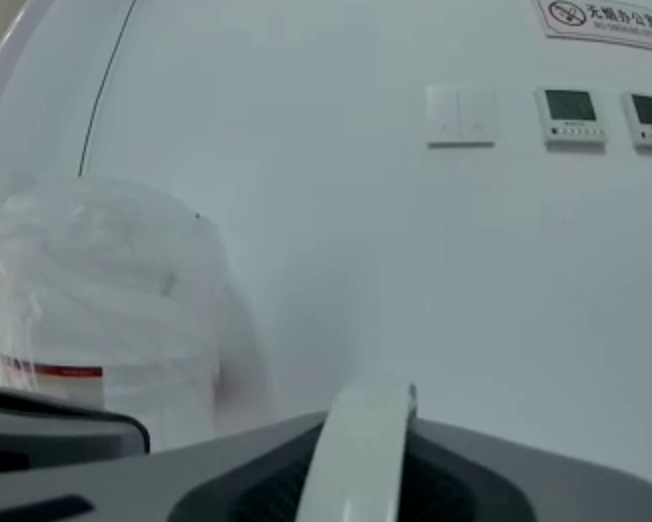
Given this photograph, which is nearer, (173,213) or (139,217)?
(139,217)

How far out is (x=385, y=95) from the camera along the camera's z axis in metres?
0.394

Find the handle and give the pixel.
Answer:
[361, 485]

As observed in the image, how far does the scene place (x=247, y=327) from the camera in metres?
0.414

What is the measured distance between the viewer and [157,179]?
52.0 centimetres

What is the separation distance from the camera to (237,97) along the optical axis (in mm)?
485

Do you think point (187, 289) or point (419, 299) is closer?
point (187, 289)

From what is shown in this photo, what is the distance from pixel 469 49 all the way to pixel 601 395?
1.648ft

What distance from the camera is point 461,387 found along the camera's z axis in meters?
0.314

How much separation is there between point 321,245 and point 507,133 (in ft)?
0.939

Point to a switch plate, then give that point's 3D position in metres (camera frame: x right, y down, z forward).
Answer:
[465,117], at (0.181, -0.193, 0.352)

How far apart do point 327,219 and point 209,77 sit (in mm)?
401

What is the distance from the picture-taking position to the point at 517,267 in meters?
0.311

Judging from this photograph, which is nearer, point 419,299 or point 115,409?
point 115,409

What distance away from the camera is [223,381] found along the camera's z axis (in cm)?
41.6

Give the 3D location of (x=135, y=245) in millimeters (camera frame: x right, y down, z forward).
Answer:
(-148, -12, 216)

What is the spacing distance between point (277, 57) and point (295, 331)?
18.12 inches

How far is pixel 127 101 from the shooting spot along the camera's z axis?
2.001 ft

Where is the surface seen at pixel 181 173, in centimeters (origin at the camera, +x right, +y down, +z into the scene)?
(-25.7, -15.4, 50.0)

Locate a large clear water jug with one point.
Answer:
[101,303]
